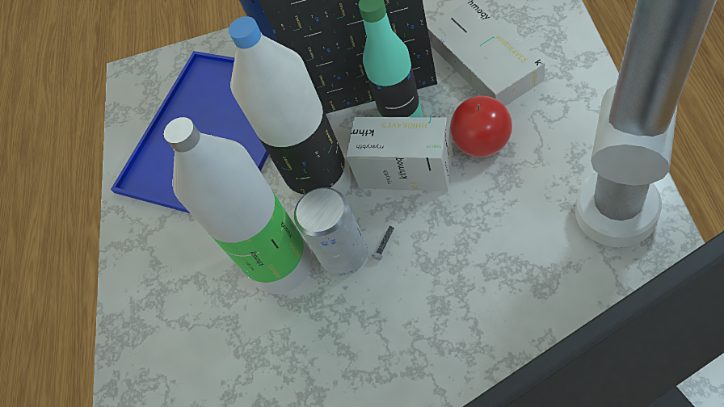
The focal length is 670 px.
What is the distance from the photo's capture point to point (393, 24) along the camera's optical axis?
0.879 m

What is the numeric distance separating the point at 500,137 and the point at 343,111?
258 millimetres

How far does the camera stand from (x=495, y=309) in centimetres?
80.7

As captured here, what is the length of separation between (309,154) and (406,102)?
6.58 inches

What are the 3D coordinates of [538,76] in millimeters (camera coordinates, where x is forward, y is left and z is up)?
(940, -248, 179)

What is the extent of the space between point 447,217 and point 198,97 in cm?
46.8

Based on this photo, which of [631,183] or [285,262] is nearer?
[631,183]

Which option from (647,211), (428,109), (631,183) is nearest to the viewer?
(631,183)

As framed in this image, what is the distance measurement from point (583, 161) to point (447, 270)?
235mm

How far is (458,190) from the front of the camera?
0.899 metres

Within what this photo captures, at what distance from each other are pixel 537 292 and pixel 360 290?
22.0 centimetres

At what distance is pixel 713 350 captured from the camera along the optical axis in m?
0.541

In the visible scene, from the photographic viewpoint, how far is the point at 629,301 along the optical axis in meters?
0.291

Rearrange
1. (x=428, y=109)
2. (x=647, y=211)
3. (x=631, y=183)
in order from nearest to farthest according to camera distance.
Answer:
(x=631, y=183) → (x=647, y=211) → (x=428, y=109)

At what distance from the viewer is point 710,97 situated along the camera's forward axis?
1574 mm

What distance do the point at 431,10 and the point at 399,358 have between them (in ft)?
1.868

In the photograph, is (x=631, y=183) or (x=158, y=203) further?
(x=158, y=203)

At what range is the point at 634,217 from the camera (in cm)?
79.0

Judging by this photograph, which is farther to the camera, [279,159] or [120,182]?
[120,182]

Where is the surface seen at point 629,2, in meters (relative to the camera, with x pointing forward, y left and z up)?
(1.764, -0.705, 0.530)

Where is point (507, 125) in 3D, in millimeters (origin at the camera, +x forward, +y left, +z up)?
(868, -190, 101)

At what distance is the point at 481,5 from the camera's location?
1053mm

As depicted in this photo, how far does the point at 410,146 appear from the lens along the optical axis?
2.787 ft
